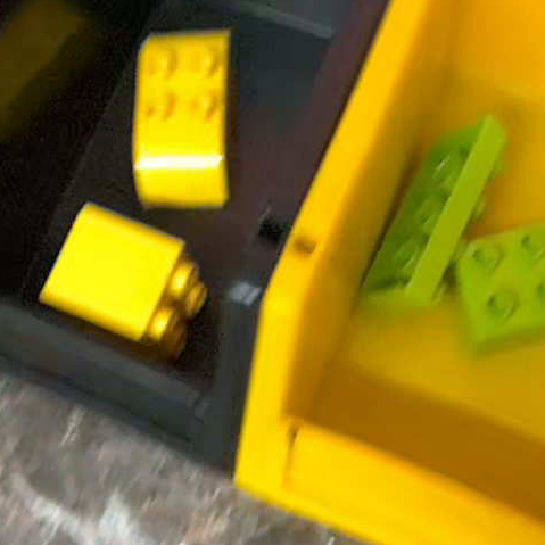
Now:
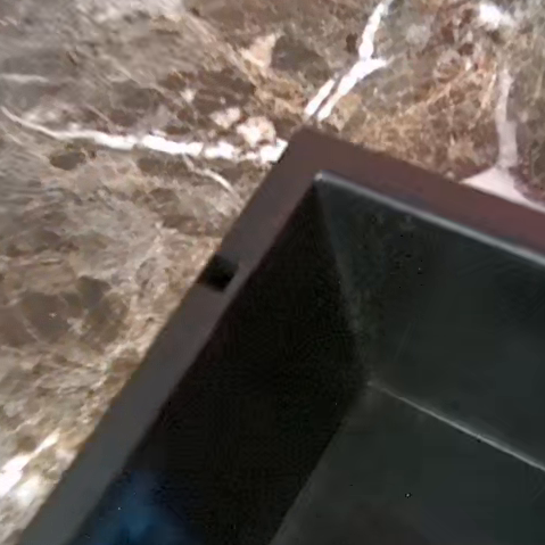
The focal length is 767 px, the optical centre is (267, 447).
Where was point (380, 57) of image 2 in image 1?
out of view
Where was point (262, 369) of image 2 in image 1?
out of view
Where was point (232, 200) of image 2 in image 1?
out of view
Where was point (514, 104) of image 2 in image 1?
out of view
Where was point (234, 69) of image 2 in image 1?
out of view
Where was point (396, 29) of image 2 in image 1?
out of view
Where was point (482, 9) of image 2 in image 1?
out of view
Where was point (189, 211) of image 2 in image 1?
out of view
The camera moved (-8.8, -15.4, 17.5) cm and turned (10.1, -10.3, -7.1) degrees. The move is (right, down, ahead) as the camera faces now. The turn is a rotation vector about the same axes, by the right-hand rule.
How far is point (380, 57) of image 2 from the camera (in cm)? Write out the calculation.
In image 1: out of view, so can't triangulate
Estimated depth ≈ 26.1 cm
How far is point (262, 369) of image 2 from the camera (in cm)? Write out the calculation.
In image 1: out of view, so can't triangulate
Estimated depth ≈ 16.1 cm
